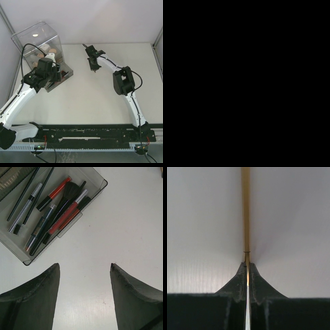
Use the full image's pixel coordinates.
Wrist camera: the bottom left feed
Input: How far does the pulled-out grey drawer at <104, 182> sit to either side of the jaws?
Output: My estimate is 4.6cm right.
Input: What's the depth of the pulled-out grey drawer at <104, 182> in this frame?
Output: Looks like 35.2cm.
